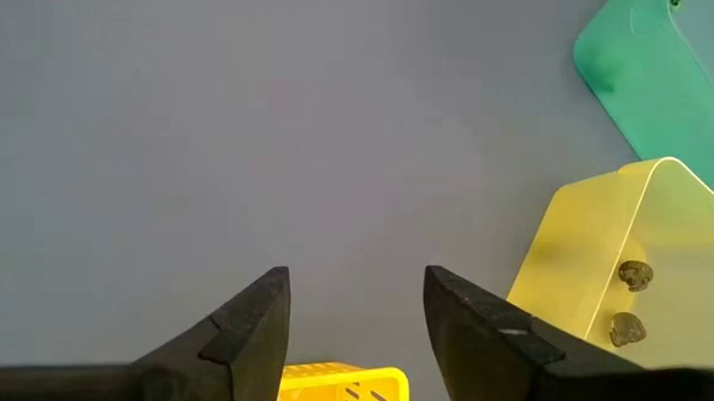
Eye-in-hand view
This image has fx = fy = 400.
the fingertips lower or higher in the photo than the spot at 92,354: higher
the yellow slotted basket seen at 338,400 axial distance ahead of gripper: 3 inches
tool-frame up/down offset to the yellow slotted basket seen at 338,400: down by 5 inches
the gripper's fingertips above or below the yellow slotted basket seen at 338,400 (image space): above
